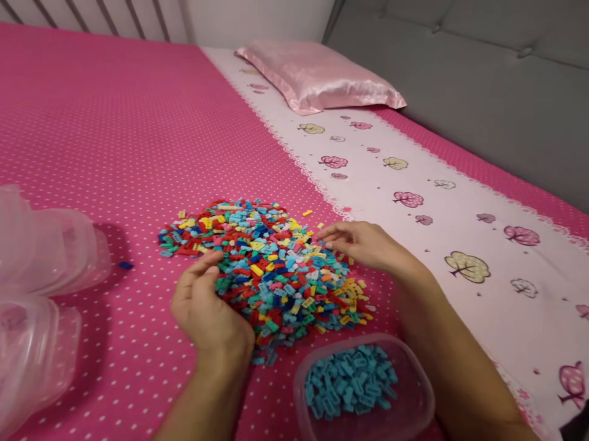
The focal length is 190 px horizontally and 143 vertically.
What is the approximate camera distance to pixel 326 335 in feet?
0.74

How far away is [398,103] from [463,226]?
0.76m

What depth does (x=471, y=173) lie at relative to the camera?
0.54 m

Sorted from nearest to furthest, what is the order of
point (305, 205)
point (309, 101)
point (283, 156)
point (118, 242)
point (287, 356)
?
point (287, 356) → point (118, 242) → point (305, 205) → point (283, 156) → point (309, 101)

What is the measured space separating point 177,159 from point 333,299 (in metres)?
0.45

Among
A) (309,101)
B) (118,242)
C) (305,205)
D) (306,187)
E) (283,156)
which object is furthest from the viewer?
(309,101)

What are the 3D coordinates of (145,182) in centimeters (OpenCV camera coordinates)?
(-25.8, -8.8, 35.8)

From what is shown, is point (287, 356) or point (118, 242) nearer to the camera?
point (287, 356)

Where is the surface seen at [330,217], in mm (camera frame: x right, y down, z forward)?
(68, -9, 359)

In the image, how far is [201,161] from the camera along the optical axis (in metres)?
0.42

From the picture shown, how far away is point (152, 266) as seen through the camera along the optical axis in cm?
26.0

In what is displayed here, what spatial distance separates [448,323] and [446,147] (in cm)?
74.5

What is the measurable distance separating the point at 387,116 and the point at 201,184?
79.9 centimetres

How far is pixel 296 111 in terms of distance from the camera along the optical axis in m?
0.68

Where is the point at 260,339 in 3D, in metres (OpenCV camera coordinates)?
(-0.035, 0.167, 0.204)

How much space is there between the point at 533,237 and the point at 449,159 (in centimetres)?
36.6

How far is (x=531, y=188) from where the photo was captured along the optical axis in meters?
0.50

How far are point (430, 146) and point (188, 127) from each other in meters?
0.73

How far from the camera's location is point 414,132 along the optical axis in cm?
67.4

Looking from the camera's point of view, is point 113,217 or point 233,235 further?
point 113,217

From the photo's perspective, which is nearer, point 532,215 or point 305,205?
point 305,205

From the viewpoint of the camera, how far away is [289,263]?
234mm

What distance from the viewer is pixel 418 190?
1.525ft
